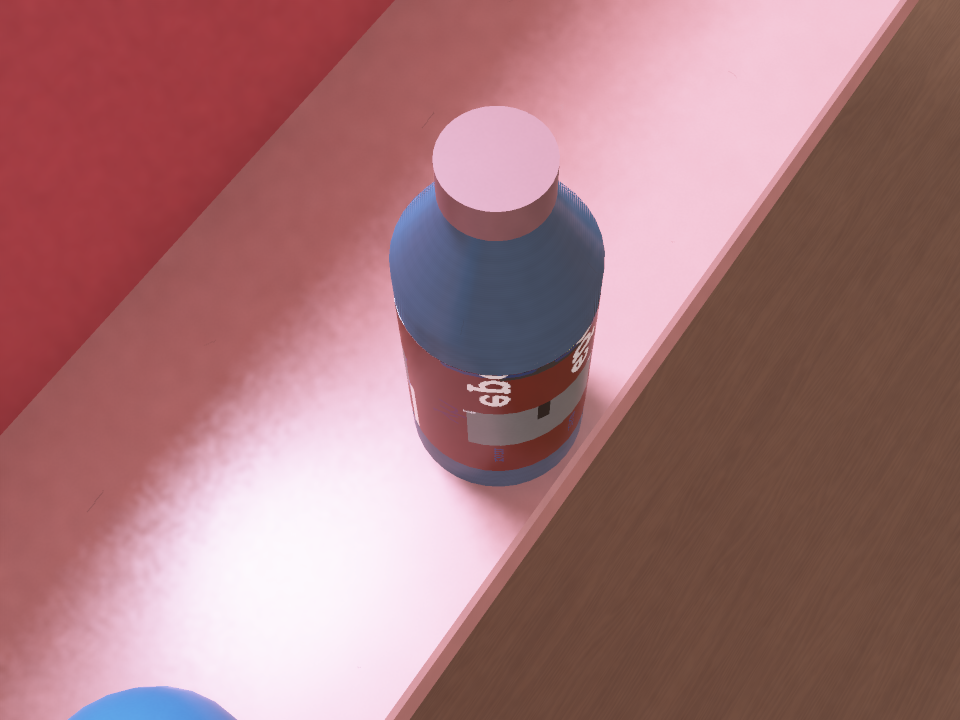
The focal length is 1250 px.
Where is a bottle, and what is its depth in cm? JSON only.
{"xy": [497, 300], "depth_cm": 31.4}
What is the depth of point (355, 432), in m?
0.425
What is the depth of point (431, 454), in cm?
41.8
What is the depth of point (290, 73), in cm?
46.5
